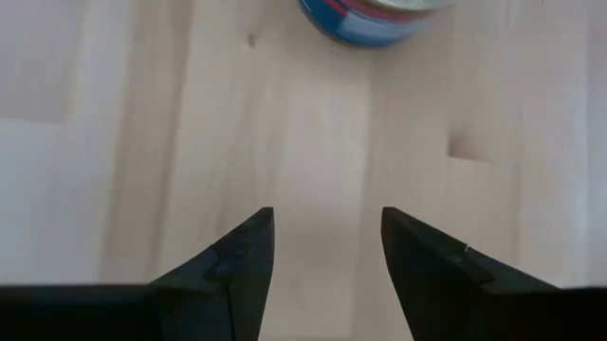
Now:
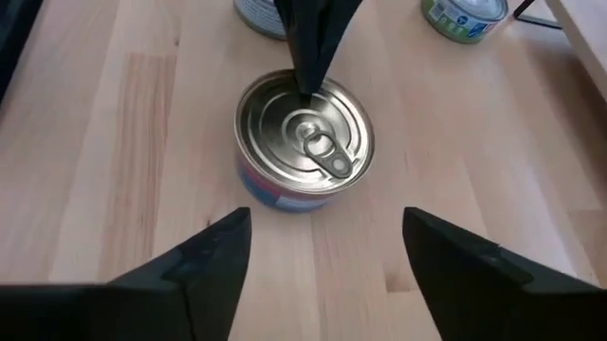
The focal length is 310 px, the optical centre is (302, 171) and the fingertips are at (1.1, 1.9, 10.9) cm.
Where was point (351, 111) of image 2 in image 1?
out of view
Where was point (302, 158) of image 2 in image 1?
out of view
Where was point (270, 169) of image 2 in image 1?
out of view
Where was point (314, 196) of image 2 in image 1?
[395, 14]
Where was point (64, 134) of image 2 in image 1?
out of view
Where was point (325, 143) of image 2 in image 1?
out of view
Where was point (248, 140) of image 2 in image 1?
out of view
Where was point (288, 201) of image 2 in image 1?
[358, 22]
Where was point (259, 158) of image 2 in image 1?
out of view
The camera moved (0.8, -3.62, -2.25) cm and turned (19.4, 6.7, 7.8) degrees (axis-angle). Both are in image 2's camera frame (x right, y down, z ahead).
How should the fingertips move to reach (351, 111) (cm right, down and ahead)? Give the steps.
In image 1: out of view, so can't triangulate
Depth by eye ≈ 19.9 cm
Right of the camera = (x − centre x) × depth ÷ focal length = (351 − 302) × 19.9 ÷ 310 = 3.1 cm
Down from the camera = (y − centre y) × depth ÷ focal length = (111 − 171) × 19.9 ÷ 310 = -3.9 cm
From the fingertips = (right, down, depth) − fingertips = (3.1, -3.9, 19.9) − (1.1, 1.9, 10.9) = (2.0, -5.8, 9.0) cm
Between the fingers? no
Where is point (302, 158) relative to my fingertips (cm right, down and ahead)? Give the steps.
In image 1: out of view, so can't triangulate
Depth by eye ≈ 17.5 cm
Right of the camera = (x − centre x) × depth ÷ focal length = (302 − 302) × 17.5 ÷ 310 = 0.0 cm
Down from the camera = (y − centre y) × depth ÷ focal length = (158 − 171) × 17.5 ÷ 310 = -0.7 cm
From the fingertips = (right, down, depth) − fingertips = (0.0, -0.7, 17.5) − (1.1, 1.9, 10.9) = (-1.1, -2.6, 6.6) cm
Between the fingers? no
